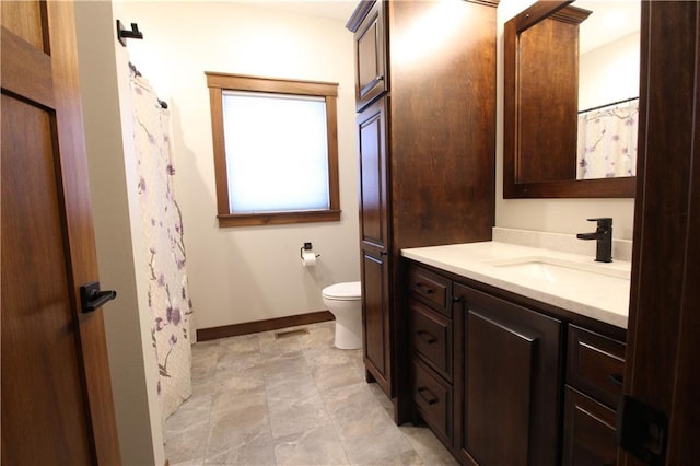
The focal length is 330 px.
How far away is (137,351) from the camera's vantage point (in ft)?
4.08

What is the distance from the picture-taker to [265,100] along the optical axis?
2859mm

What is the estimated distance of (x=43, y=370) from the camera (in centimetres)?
63

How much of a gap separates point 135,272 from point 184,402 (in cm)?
115

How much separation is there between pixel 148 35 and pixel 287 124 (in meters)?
1.19

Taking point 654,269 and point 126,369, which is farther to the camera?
point 126,369

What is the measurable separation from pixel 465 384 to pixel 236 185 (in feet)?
7.73

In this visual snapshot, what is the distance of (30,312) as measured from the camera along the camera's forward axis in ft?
1.99

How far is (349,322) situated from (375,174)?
51.0 inches

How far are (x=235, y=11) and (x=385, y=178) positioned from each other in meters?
2.17

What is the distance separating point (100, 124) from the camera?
3.78 ft

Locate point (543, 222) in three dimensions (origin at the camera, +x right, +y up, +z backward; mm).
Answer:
(953, 51, -1614)

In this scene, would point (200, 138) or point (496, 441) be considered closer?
point (496, 441)

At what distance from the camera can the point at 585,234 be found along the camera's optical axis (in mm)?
1256

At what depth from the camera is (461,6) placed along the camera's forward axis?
5.51ft

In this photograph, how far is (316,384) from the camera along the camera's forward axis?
6.93ft

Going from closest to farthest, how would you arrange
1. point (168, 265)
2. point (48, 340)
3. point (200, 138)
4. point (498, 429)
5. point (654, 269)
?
point (654, 269)
point (48, 340)
point (498, 429)
point (168, 265)
point (200, 138)

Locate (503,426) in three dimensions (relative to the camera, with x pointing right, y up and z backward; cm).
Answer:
(51, -64, -108)

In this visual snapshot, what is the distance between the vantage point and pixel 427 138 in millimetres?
1650

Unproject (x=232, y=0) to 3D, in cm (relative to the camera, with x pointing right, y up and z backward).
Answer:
(-95, 187, -264)

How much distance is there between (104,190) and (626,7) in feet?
6.78

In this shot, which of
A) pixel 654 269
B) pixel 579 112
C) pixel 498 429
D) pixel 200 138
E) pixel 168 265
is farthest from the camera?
pixel 200 138

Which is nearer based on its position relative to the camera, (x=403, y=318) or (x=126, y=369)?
(x=126, y=369)
